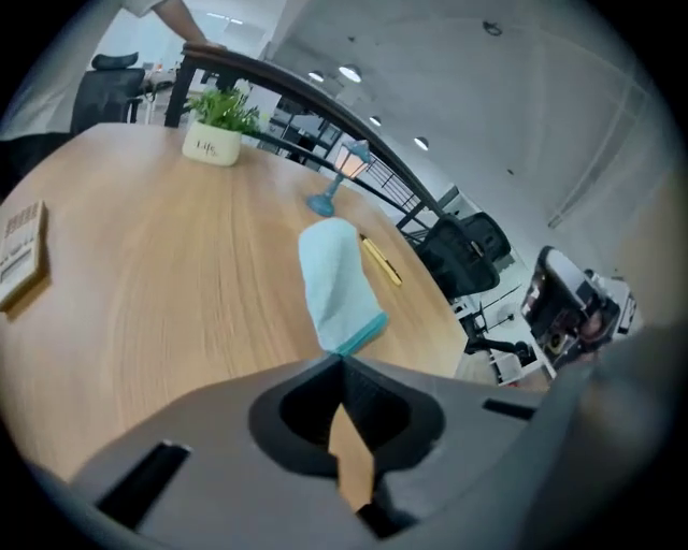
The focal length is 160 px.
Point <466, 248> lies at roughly 76.9 centimetres from the camera.
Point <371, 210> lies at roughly 68.0 centimetres from the camera.
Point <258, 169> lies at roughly 33.8 centimetres from the camera.
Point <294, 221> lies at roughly 29.4 centimetres from the camera.
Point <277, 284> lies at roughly 19.5 centimetres from the camera.
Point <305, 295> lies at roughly 21.0 centimetres from the camera.
